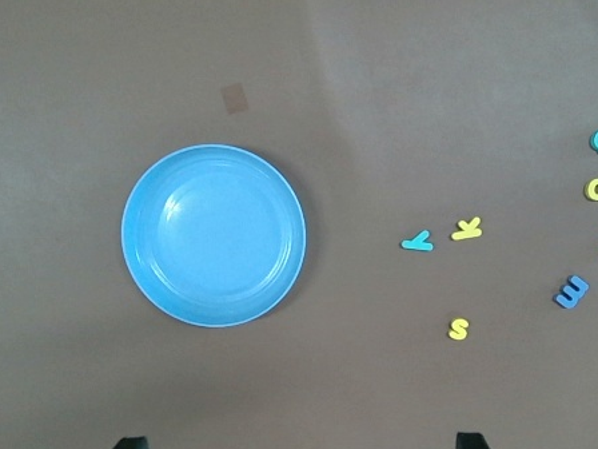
In the tool frame, the blue plate at (214, 233) is offset from the fingertips by thirteen centimetres left, four centimetres up and forty-two centimetres forward.
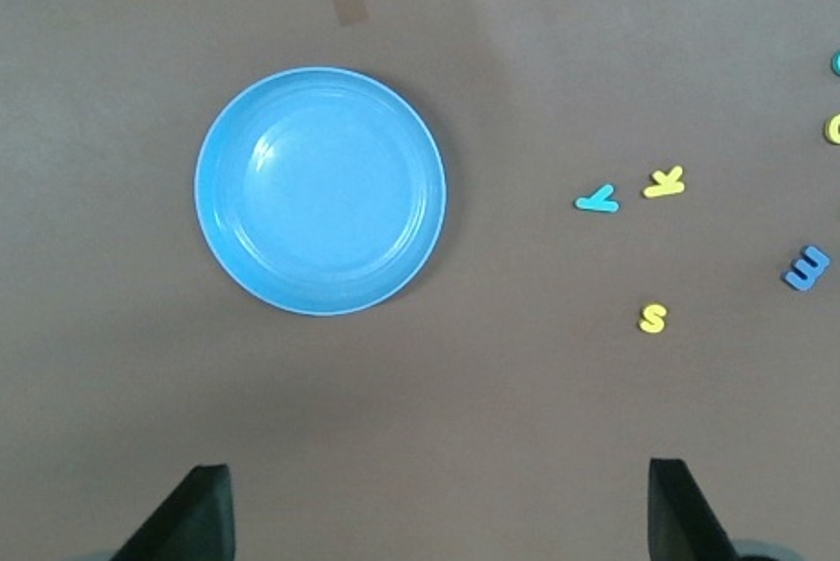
In the tool frame, the blue plate at (320, 169) is offset from the fingertips by thirteen centimetres left, six centimetres up and forty-two centimetres forward.
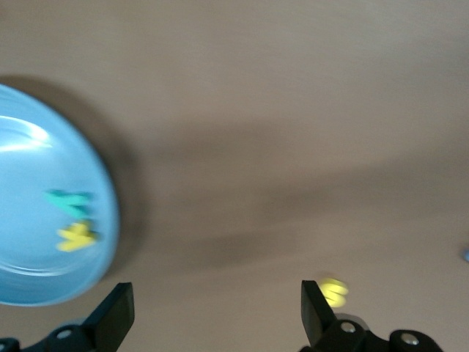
In the tool frame, the blue plate at (59, 209) is offset from the fingertips by fifteen centimetres left, three centimetres up and nine centimetres forward.
